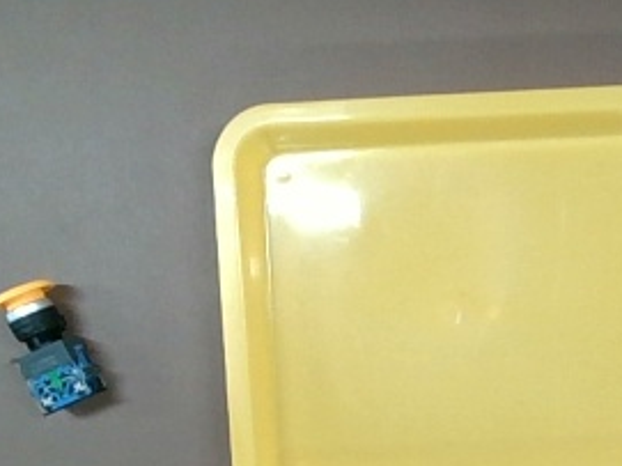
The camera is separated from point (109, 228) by 0.610 meters.
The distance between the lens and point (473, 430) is 0.555 meters.
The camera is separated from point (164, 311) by 0.599 meters.
